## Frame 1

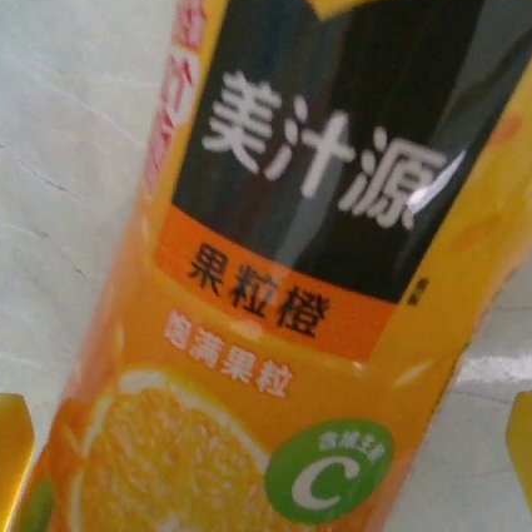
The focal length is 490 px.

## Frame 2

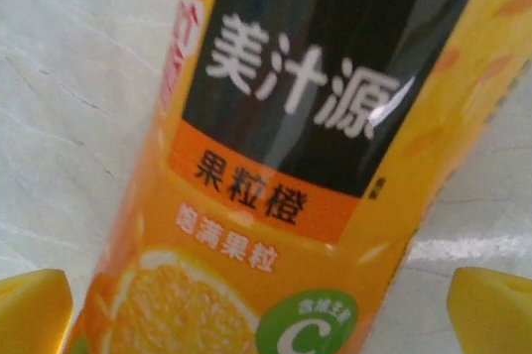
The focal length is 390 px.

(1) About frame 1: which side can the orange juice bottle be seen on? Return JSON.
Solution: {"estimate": "right"}
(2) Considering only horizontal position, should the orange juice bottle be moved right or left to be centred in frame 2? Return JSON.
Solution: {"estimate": "left"}
